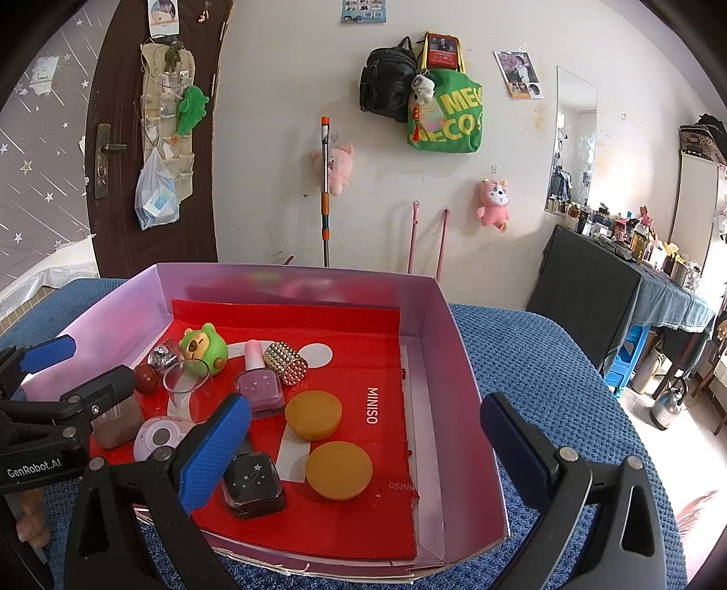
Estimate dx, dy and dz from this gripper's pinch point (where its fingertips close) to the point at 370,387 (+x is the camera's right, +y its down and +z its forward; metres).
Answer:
(0.004, 0.021, 0.086)

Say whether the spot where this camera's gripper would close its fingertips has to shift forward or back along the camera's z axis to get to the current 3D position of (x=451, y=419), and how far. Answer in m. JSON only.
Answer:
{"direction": "forward", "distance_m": 0.025}

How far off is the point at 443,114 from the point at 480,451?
1170 millimetres

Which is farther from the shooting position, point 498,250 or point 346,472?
point 498,250

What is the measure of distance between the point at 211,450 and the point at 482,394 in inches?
8.29

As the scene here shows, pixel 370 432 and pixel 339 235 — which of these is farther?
pixel 339 235

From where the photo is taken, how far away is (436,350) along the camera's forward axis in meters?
0.209

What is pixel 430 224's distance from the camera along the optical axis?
1257 millimetres

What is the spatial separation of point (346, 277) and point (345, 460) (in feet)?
0.530

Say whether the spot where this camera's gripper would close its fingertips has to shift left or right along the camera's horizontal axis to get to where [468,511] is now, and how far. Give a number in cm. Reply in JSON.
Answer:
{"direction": "right", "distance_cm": 4.8}

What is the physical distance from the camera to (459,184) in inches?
45.22

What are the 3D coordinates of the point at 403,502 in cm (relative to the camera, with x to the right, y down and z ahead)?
(2.3, 10.9, 13.5)

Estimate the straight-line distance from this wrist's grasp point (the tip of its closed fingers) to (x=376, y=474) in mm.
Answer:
66

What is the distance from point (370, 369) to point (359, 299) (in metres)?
0.069

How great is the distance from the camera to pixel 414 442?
0.173 metres

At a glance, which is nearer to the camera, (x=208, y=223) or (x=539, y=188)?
(x=539, y=188)

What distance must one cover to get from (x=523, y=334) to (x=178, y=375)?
0.360 metres

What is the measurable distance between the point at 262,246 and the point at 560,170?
1640mm

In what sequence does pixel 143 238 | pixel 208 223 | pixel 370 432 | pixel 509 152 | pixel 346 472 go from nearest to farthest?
pixel 346 472, pixel 370 432, pixel 143 238, pixel 509 152, pixel 208 223

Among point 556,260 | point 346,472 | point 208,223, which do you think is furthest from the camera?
point 208,223

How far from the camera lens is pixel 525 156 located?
1038mm

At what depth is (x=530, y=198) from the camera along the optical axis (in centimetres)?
113.9

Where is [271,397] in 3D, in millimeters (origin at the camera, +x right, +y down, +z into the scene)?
(-65, 58, 183)

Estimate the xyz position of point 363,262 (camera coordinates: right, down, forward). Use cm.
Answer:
(-0.3, -26.2, 138.2)

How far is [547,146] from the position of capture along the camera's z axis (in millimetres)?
991

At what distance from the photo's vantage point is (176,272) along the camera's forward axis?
0.261 meters

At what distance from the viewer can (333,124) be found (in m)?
1.050
